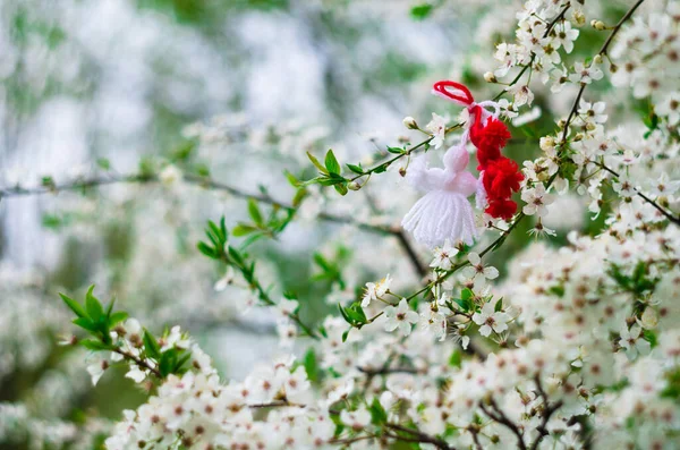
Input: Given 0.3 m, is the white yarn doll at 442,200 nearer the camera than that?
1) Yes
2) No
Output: 2) No
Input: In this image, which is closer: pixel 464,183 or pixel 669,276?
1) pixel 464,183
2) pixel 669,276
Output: 2) pixel 669,276
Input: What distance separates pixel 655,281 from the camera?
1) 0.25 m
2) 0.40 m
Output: 2) 0.40 m
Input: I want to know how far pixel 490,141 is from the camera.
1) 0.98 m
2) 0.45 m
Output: 2) 0.45 m
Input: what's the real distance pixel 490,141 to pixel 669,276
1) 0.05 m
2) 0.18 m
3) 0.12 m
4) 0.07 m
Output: 3) 0.12 m
